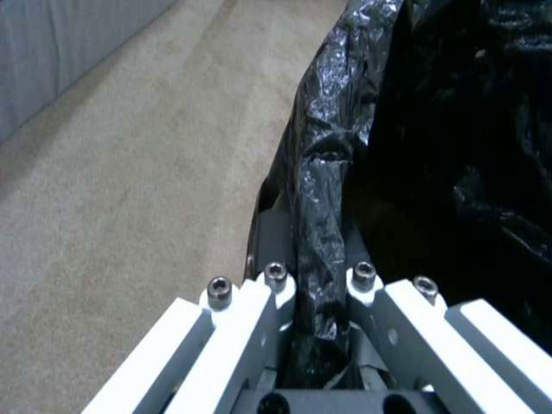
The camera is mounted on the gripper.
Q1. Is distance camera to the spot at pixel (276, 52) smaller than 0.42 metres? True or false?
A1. False

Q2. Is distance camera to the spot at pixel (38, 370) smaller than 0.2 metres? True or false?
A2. False

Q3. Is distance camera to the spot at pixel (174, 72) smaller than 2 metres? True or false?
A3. True

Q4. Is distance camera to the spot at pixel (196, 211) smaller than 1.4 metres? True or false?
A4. True

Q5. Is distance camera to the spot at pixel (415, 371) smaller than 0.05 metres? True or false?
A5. False

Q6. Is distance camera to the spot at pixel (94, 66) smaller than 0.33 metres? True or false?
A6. False

